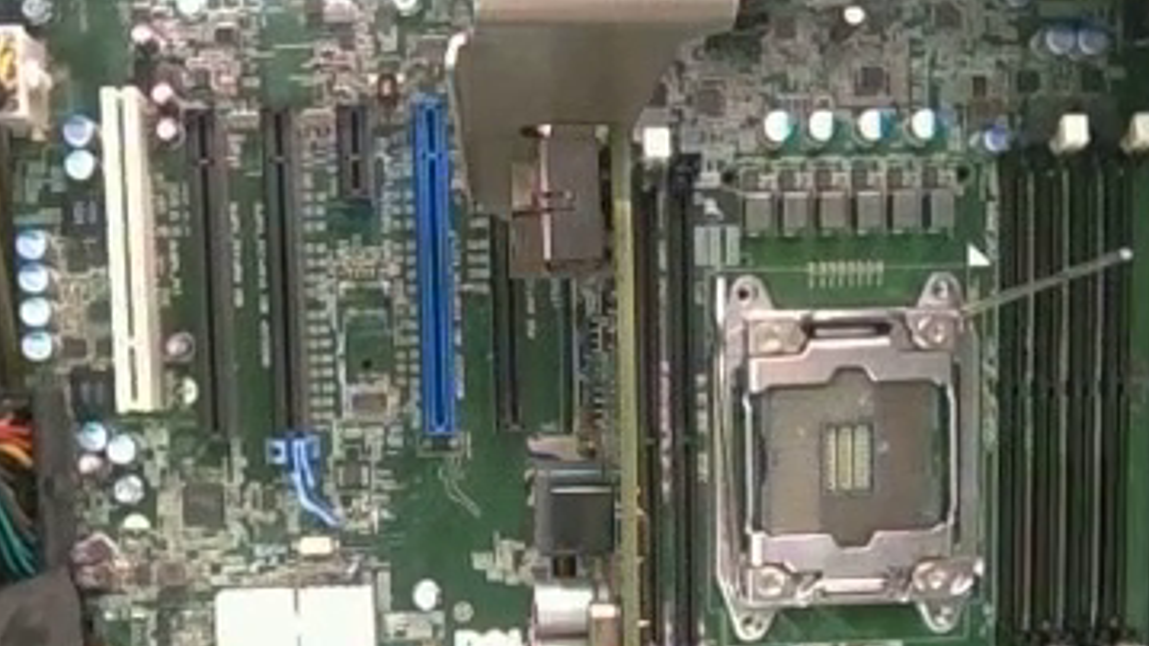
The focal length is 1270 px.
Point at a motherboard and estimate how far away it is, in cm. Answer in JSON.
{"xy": [347, 420], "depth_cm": 35.3}
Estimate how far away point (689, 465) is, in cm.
35.6
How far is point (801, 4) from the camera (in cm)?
34.7
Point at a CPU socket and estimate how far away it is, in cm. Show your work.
Pixel: (843, 426)
Endpoints: (844, 313), (849, 607)
Size in pixels = sqrt((849 - 844)^2 + (607 - 313)^2) = 294 px
Real size: about 8.3 cm
Distance = focal length * real size / size in pixels = 1270 * 8.3 / 294 = 35.9 cm
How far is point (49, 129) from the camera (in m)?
0.341
